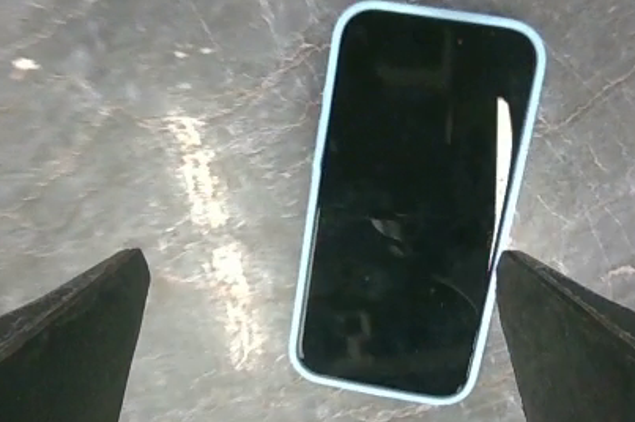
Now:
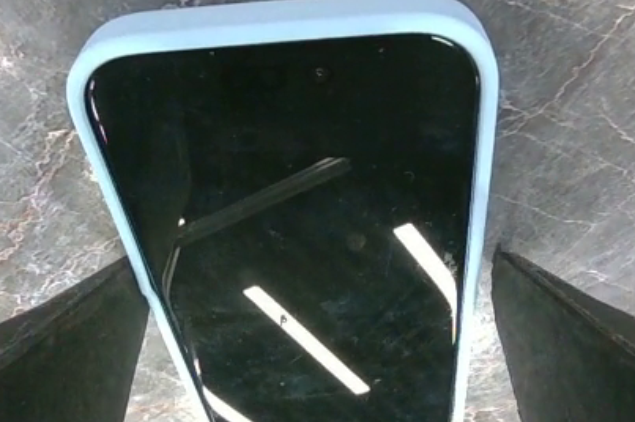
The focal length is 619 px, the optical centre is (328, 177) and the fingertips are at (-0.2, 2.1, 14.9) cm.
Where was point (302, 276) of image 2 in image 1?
[413, 181]
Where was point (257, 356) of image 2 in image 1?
[358, 243]
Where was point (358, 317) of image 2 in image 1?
[436, 221]
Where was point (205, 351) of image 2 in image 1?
[326, 232]
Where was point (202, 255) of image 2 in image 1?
[358, 147]
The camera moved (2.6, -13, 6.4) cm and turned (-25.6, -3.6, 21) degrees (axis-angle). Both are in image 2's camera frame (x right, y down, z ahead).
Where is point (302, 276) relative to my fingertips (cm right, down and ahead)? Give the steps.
Same point in image 1: (413, 181)
Lens distortion: small
With the camera's turn undone = (413, 181) rotated by (25.6, 3.6, -21) degrees = (405, -154)
Disparity in y = -154 − 276 = -430 px
Pixels from centre = -154 − 177 = -331 px
Depth = (focal length × move down − pixels from centre × move ahead) ÷ disparity = (619 × (-13) − (-331) × 6.4) ÷ (-430) = (-8047 − (-2118.4)) ÷ (-430) = -5928.6 ÷ (-430) = 13.8 cm
Right of the camera = (x − centre x) × depth ÷ focal length = (302 − 328) × 13.8 ÷ 619 = -0.6 cm
Down from the camera = (y − centre y) × depth ÷ focal length = (276 − 177) × 13.8 ÷ 619 = 2.2 cm
From the fingertips = (right, down, depth) − fingertips = (-0.6, 2.2, 13.8) − (-0.2, 2.1, 14.9) = (-0.4, 0.1, -1.1) cm
Is that point where the fingertips would close? yes
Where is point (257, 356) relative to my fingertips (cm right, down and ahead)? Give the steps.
Same point in image 1: (358, 243)
Lens distortion: small
With the camera's turn undone = (358, 243) rotated by (25.6, 3.6, -21) degrees = (370, -61)
Disparity in y = -61 − 356 = -417 px
Pixels from centre = -61 − 177 = -238 px
Depth = (focal length × move down − pixels from centre × move ahead) ÷ disparity = (619 × (-13) − (-238) × 6.4) ÷ (-417) = (-8047 − (-1523.2)) ÷ (-417) = -6523.8 ÷ (-417) = 15.6 cm
Right of the camera = (x − centre x) × depth ÷ focal length = (257 − 328) × 15.6 ÷ 619 = -1.8 cm
Down from the camera = (y − centre y) × depth ÷ focal length = (356 − 177) × 15.6 ÷ 619 = 4.5 cm
From the fingertips = (right, down, depth) − fingertips = (-1.8, 4.5, 15.6) − (-0.2, 2.1, 14.9) = (-1.6, 2.4, 0.7) cm
Is that point where the fingertips would close? no
